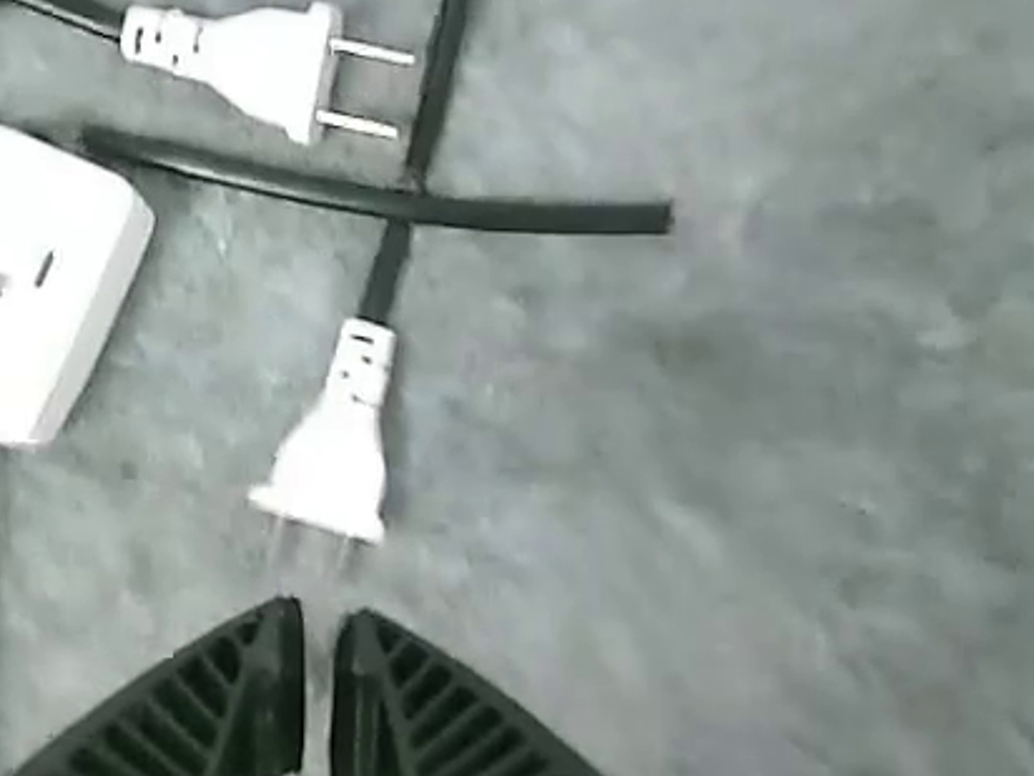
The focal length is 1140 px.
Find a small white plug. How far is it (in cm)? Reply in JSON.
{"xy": [269, 61], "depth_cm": 20.8}
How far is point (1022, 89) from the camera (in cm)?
21.4
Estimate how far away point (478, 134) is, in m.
0.22
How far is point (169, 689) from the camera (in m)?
0.11
